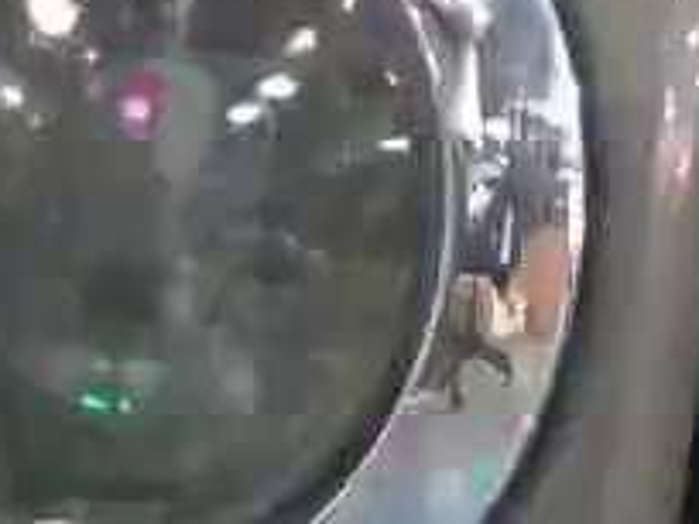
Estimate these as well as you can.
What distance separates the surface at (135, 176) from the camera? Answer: approx. 635 millimetres
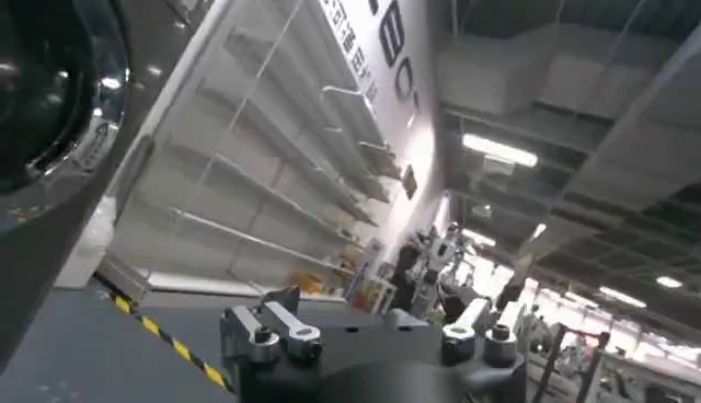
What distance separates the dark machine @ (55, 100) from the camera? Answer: approx. 685 millimetres
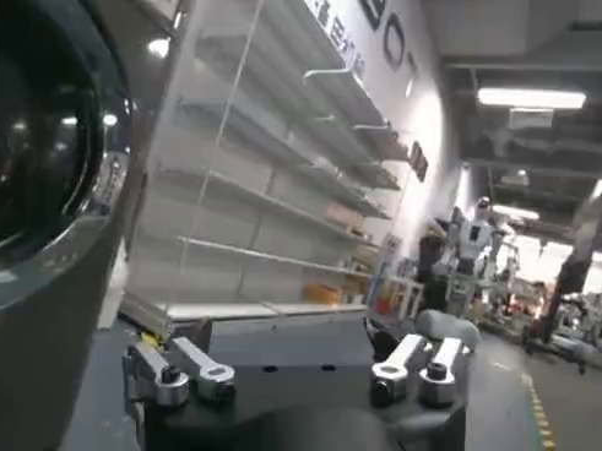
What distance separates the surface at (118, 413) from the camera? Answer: approx. 1063 millimetres
